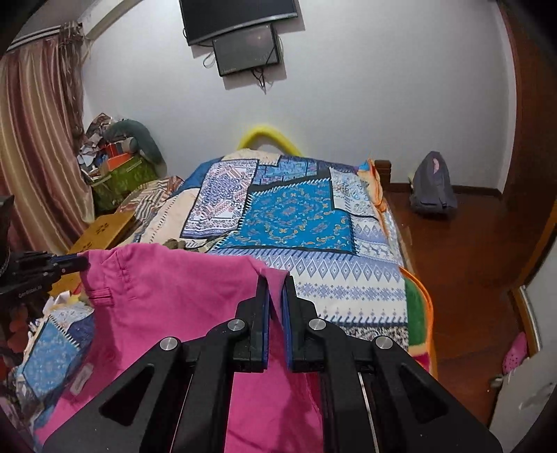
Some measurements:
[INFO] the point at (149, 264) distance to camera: 187 mm
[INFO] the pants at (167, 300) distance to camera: 175 mm
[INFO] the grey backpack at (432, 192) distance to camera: 1059 mm
